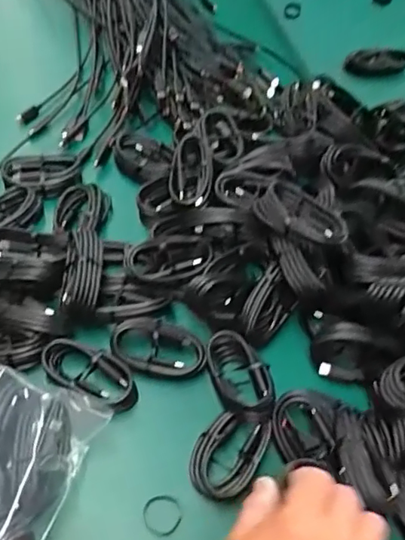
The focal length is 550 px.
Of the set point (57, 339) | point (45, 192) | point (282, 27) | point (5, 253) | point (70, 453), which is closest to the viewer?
point (70, 453)

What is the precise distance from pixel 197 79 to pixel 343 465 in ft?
1.524

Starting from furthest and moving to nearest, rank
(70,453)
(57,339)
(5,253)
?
(5,253), (57,339), (70,453)

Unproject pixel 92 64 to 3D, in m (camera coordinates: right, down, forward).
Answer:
(-0.127, -0.235, 0.648)

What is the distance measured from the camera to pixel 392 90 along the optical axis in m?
0.714

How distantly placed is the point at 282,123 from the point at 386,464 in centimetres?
37.1

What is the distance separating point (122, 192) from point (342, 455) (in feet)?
1.175

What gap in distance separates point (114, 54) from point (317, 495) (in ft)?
1.757

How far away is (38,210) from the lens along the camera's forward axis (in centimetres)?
51.5

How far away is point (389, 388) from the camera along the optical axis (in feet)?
1.213

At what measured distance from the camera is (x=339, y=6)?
78.0cm

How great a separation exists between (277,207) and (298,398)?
0.153 metres

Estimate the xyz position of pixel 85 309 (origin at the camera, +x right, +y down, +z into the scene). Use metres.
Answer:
(-0.091, 0.031, 0.420)

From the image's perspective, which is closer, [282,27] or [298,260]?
[298,260]

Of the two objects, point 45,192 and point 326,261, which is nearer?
point 326,261

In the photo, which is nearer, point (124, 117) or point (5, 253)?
point (5, 253)

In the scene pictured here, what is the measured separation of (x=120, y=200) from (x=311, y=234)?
0.774 feet

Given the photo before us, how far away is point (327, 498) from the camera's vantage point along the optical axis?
11.53 inches

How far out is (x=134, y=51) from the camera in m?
0.619

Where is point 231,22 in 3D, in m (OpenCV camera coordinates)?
(0.036, -0.320, 0.745)

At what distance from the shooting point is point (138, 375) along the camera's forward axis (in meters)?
0.416

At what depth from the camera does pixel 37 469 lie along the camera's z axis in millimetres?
328

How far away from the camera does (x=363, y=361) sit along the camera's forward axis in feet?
1.440
